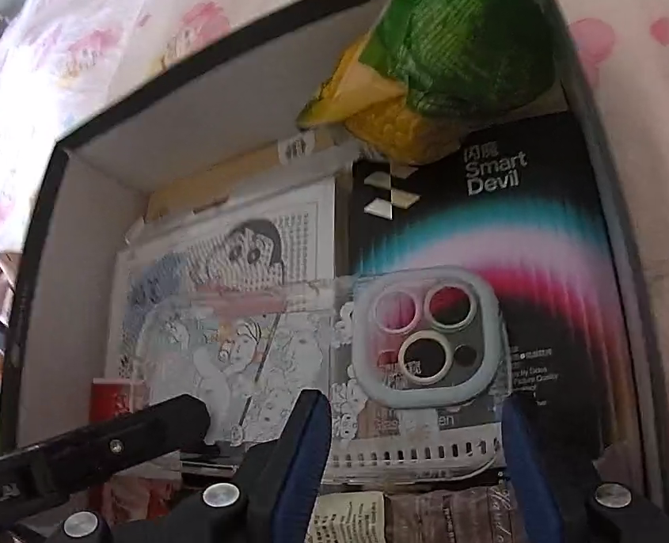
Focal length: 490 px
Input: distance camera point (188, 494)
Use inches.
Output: 8.2
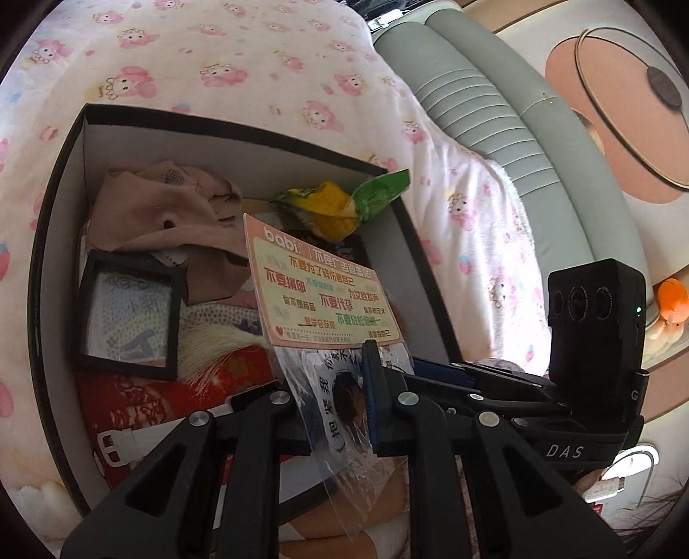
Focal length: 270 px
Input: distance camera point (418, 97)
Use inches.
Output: 29.9
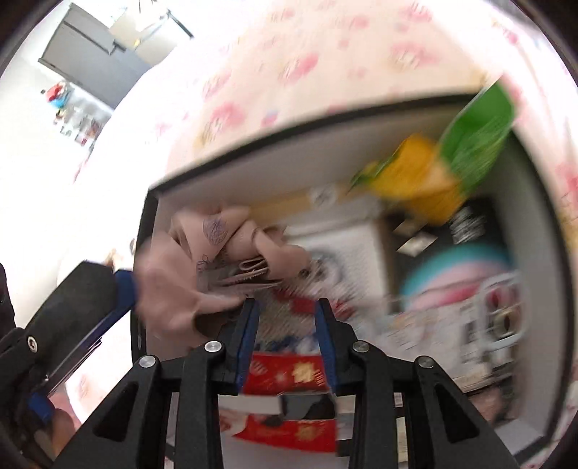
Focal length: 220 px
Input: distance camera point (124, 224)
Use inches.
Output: 14.6
